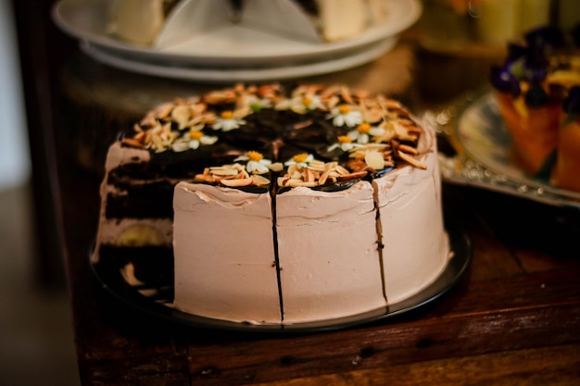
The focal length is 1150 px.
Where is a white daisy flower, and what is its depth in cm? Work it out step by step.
Pixel: (193, 141)
Edge pixels: (171, 145), (217, 137)
Apparent size = √((217 - 171)² + (145 - 137)²) = 47 px
True size ≈ 3.2 cm
Distance from the camera = focal length × true size / apparent size = 1150 × 3.2 / 47 = 78.3 cm
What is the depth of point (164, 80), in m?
1.018
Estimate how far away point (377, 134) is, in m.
0.796
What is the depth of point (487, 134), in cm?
97.7
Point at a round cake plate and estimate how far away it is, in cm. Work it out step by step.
Pixel: (358, 319)
Edge pixels: (105, 289), (458, 280)
Apparent size = √((458 - 105)² + (289 - 280)²) = 353 px
True size ≈ 23.6 cm
Distance from the camera = focal length × true size / apparent size = 1150 × 23.6 / 353 = 76.9 cm
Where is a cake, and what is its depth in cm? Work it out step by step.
Pixel: (275, 204)
Edge pixels: (103, 204), (439, 204)
Apparent size = 439 - 103 = 336 px
True size ≈ 22.2 cm
Distance from the camera = focal length × true size / apparent size = 1150 × 22.2 / 336 = 76.0 cm
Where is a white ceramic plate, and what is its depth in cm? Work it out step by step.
Pixel: (239, 70)
Edge pixels: (83, 51), (395, 43)
Apparent size = √((395 - 83)² + (51 - 43)²) = 312 px
True size ≈ 26.8 cm
Distance from the camera = focal length × true size / apparent size = 1150 × 26.8 / 312 = 98.8 cm
